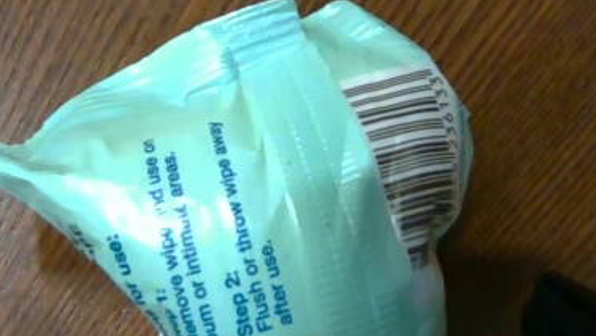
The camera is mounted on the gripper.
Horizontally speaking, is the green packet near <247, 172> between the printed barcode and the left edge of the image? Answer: Yes.
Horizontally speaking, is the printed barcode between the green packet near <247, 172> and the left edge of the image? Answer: No.
